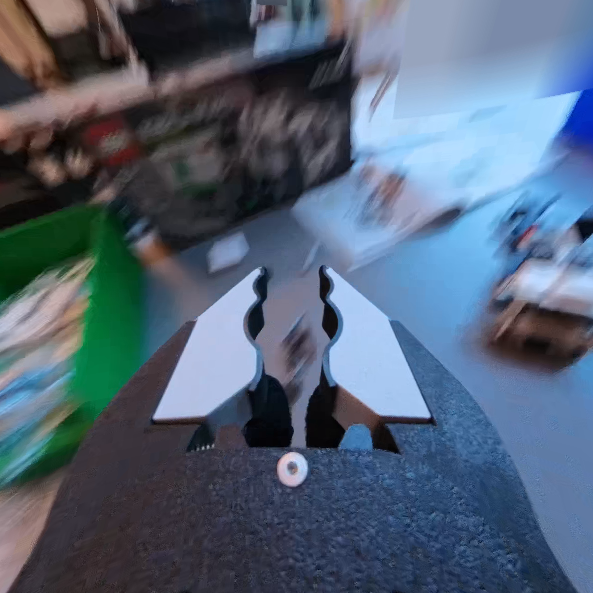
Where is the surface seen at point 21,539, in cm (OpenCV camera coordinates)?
(-21.6, 19.1, 19.6)

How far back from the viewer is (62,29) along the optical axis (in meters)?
2.450

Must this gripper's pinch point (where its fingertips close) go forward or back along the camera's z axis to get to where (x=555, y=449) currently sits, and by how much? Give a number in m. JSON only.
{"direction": "forward", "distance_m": 0.037}

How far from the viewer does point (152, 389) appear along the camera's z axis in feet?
0.228

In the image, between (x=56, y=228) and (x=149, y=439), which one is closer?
(x=149, y=439)

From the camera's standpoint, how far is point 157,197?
1.108 feet

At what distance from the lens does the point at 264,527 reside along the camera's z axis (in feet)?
0.139

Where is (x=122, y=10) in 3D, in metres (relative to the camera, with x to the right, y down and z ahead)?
(-0.566, -0.927, 0.807)

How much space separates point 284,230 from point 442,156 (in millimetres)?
311

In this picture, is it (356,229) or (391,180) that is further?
(391,180)

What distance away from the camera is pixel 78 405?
18.3 cm

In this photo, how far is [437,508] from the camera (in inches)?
1.76

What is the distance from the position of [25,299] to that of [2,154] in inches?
45.77

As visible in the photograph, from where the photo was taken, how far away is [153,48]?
2.879 ft

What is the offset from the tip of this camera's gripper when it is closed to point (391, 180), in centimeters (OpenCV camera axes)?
(14.8, -16.7, 23.6)

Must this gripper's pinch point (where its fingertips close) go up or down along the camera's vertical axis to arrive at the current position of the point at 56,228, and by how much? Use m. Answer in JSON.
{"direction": "up", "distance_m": 0.078}

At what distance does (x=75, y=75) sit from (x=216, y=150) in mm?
3747

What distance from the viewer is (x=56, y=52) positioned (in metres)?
2.484

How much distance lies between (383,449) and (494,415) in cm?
21.0

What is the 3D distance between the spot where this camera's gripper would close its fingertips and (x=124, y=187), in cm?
29.8

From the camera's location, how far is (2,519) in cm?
20.6

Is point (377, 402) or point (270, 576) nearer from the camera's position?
point (270, 576)

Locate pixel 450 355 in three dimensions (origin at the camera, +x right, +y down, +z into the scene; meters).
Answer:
(0.150, 0.057, 0.242)

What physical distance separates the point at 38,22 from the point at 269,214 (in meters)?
4.182

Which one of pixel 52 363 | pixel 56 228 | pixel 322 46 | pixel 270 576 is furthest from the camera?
pixel 56 228

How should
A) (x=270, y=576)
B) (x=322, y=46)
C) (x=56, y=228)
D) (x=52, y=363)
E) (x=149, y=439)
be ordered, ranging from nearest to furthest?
(x=270, y=576)
(x=149, y=439)
(x=52, y=363)
(x=322, y=46)
(x=56, y=228)

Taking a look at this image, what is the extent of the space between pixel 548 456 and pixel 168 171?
1.557 ft
